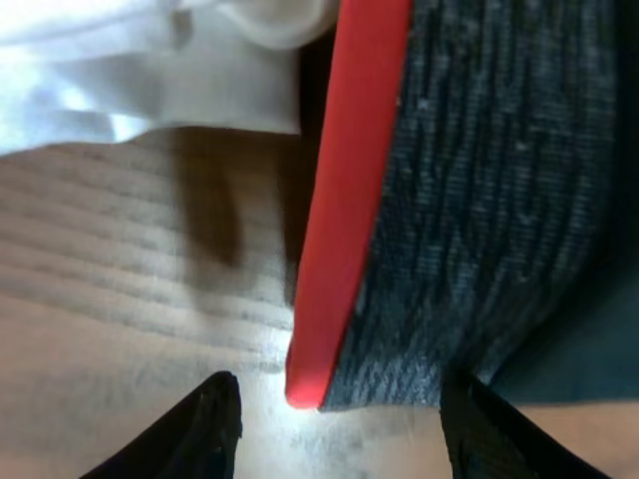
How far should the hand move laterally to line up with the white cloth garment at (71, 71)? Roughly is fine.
Left 2 in
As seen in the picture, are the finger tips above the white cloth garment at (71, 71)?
No
